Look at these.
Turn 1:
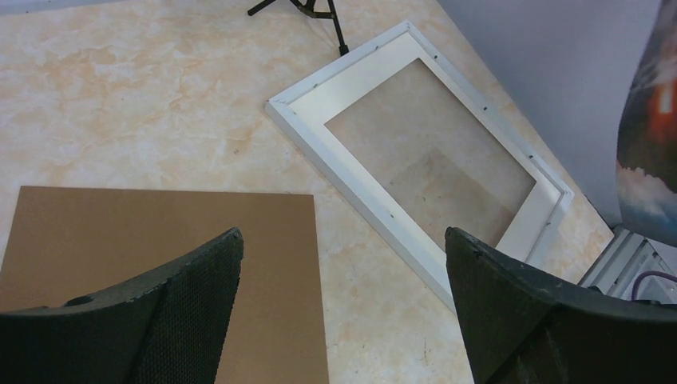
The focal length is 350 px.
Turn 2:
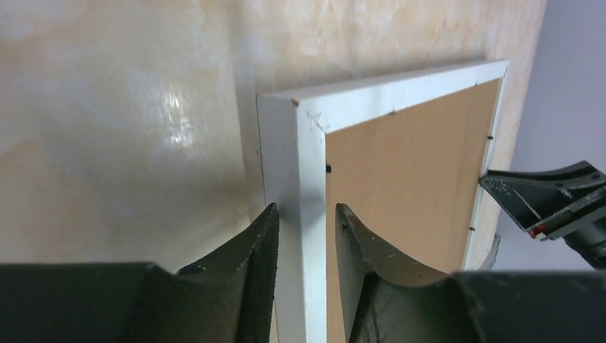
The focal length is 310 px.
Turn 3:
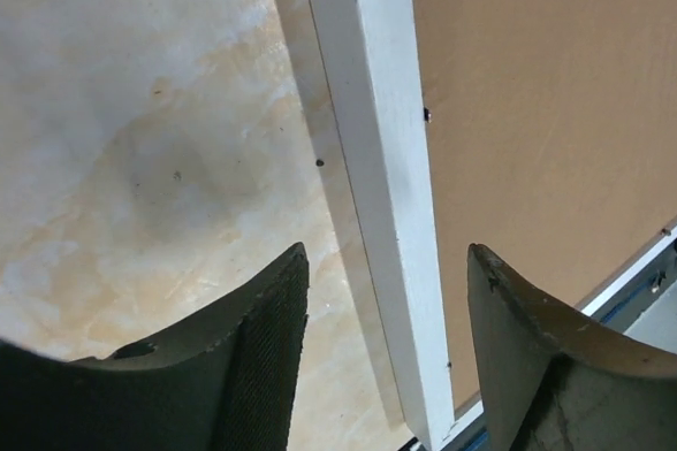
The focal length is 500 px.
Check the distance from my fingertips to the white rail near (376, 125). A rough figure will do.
about 4 cm

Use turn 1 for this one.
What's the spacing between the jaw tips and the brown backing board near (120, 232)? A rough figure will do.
about 32 cm

